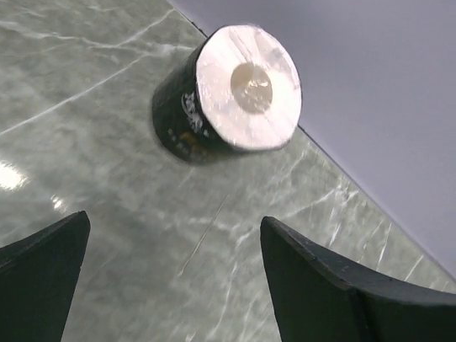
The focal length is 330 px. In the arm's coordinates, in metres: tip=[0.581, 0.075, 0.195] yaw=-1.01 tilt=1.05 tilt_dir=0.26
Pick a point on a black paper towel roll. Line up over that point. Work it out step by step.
Black paper towel roll: at (229, 104)
Spot straight below the gripper: (96, 216)
Offset right in the image ≈ 0.072 m
Offset up in the image ≈ 0.084 m
Image right, in the arm's axes = (cos(yaw), sin(yaw)) = (cos(-1.01), sin(-1.01)) = (0.532, -0.847)
Image up, in the arm's axes = (-sin(yaw), cos(yaw)) = (0.847, 0.532)
Move = offset right · image right + offset up · image up = 0.072 · (0.532, -0.847) + 0.084 · (0.847, 0.532) = (0.109, -0.016) m
Goal = tip + move = (0.581, 0.075) + (0.109, -0.016) = (0.690, 0.059) m
Length of the move = √(0.109² + (-0.016)²) = 0.110 m
Lined up to begin with (within 0.02 m)? 0.110 ≥ 0.02, so no
